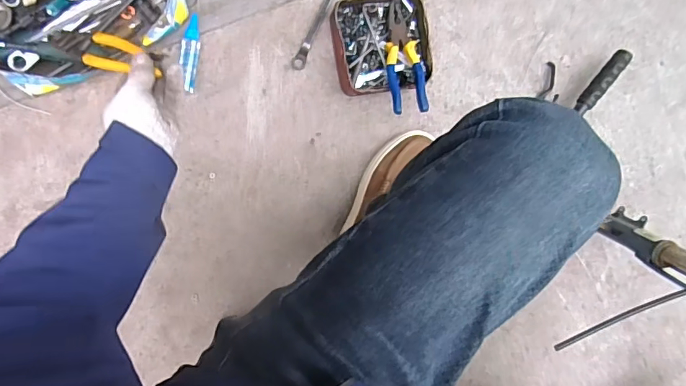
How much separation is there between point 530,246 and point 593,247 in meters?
0.665

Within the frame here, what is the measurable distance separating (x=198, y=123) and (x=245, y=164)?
0.102 m

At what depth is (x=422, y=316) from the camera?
371mm

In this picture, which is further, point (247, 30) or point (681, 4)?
point (681, 4)

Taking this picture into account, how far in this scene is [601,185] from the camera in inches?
13.82

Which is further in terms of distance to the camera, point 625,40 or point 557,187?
point 625,40

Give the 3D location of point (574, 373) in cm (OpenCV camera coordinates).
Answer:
(42.9, 33.4, 91.8)

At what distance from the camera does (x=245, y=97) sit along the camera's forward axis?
0.794m

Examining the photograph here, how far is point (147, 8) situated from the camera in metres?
0.742

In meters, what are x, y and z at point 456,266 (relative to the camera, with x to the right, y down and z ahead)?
(0.084, 0.054, 0.360)

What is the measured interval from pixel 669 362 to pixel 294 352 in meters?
0.894

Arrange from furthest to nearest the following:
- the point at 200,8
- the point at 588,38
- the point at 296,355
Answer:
the point at 588,38 → the point at 200,8 → the point at 296,355

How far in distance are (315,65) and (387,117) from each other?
15.5cm

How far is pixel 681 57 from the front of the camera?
94.3cm

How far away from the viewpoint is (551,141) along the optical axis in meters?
0.350

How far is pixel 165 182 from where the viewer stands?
0.505 m

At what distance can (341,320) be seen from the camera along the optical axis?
1.238 ft

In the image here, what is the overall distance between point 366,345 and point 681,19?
96.4cm

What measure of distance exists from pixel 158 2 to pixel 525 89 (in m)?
0.650

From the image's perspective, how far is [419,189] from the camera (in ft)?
1.266

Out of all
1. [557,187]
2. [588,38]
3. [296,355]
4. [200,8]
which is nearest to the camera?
[557,187]

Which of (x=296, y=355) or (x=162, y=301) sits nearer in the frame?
(x=296, y=355)

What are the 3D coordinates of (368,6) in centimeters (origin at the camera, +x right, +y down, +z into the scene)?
(4.1, -31.1, 79.0)
